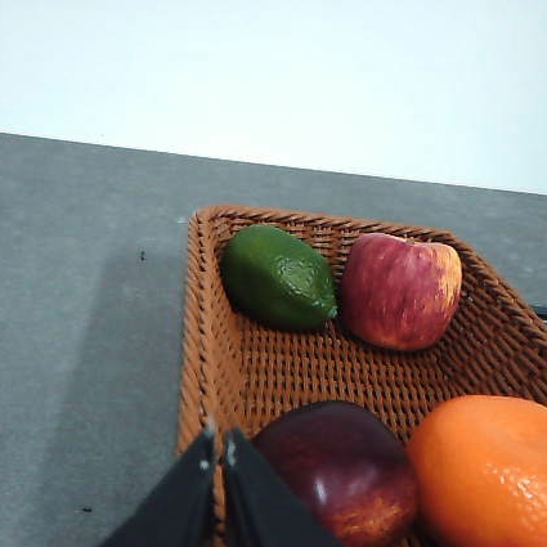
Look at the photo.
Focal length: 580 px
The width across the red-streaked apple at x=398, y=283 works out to 6.9cm.
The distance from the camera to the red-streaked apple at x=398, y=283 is 33.8cm.
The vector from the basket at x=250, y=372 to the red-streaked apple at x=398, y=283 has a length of 10.0cm.
